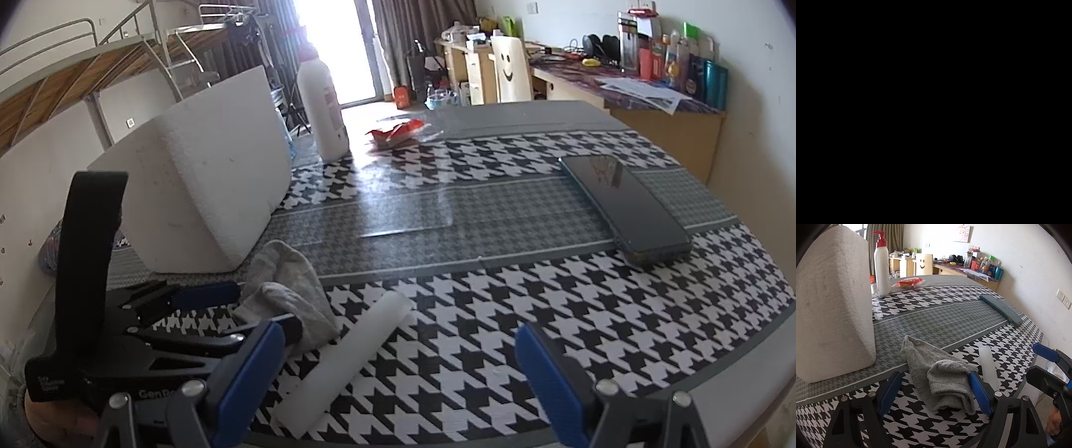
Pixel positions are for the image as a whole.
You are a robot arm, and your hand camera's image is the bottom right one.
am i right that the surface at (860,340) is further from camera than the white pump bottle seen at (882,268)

no

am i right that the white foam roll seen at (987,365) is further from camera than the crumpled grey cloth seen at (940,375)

yes

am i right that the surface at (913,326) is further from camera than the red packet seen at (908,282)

no

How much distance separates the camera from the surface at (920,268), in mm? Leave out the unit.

981

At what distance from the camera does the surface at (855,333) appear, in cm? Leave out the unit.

7.9

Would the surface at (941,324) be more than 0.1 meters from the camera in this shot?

yes

